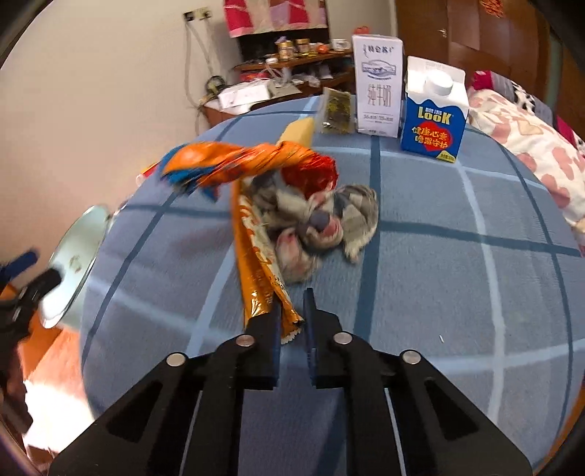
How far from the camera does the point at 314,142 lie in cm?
25.4

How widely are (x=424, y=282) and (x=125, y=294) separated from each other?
0.239 meters

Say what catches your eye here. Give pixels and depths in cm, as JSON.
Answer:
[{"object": "blue carton", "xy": [433, 117], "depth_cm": 17.8}, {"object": "long orange wrapper", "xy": [255, 267], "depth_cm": 13.5}, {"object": "white carton", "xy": [376, 84], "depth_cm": 19.6}, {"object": "crumpled grey wad", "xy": [322, 223], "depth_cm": 14.4}, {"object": "blue checked bed cover", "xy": [438, 275], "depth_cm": 13.4}]

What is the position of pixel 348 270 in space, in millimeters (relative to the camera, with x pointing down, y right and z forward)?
(20, 40, 150)

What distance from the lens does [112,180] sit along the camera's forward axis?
989 millimetres

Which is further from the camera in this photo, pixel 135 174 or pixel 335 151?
pixel 135 174

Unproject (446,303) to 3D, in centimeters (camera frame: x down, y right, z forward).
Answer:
(4.2, 10.5, 12.0)

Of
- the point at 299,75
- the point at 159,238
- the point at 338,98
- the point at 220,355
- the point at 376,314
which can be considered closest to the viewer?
the point at 220,355

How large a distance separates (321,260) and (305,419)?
10.6 cm

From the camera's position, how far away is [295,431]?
9.2 cm

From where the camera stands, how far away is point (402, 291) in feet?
0.438

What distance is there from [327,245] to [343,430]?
11.7 centimetres

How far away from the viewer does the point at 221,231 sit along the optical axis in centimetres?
19.0

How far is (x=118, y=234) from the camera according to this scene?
0.205 m

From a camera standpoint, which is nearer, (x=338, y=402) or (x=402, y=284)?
(x=338, y=402)

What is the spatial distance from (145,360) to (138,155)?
4.414 ft

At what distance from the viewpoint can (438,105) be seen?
16.4 centimetres

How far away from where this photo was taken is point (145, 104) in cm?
90.7
